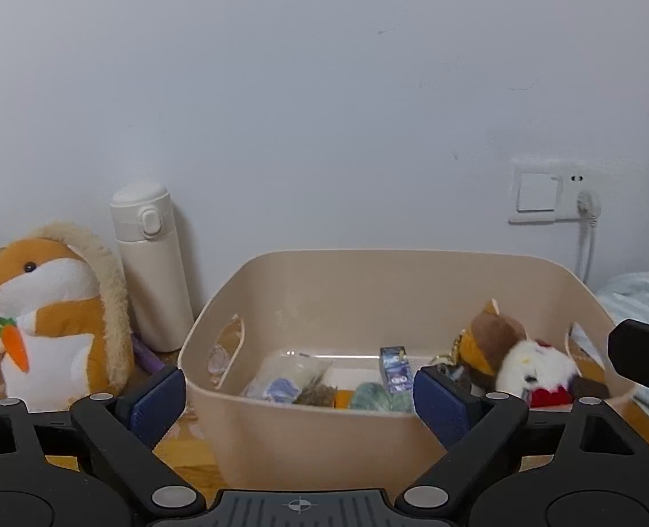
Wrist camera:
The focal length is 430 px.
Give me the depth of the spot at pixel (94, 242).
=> 0.337 metres
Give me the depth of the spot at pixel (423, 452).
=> 0.206 metres
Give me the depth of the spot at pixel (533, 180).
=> 0.519 metres
